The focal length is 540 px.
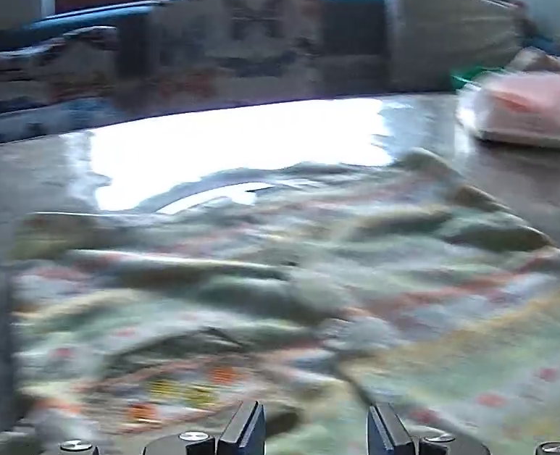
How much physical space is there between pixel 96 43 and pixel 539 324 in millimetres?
1758

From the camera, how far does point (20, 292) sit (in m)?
0.289

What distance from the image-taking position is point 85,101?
5.508 feet

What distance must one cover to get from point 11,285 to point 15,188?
172 millimetres

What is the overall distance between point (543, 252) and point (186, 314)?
22.2cm

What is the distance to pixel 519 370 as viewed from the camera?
23.0 cm

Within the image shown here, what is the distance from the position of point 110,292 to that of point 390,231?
185 mm

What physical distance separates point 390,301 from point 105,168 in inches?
12.12

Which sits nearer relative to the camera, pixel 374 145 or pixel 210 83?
pixel 374 145

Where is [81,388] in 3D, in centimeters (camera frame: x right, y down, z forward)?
(-9.2, 7.1, 22.7)

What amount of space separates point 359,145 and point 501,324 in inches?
11.04

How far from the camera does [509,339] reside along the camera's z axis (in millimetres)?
253

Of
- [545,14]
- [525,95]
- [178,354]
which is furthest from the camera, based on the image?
[545,14]

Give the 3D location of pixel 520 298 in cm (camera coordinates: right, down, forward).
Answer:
(13.7, 3.9, 28.5)

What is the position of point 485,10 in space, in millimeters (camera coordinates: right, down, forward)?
(818, -910, 1976)

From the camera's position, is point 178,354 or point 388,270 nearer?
point 178,354

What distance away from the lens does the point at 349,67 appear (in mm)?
2009

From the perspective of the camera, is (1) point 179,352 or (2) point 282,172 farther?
(2) point 282,172

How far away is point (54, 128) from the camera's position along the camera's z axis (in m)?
1.573

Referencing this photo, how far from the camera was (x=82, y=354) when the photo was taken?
24.9 cm

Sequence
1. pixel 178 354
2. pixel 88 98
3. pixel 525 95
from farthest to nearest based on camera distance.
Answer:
pixel 88 98 > pixel 525 95 > pixel 178 354

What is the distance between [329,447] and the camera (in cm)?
19.4

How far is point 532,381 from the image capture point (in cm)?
22.3
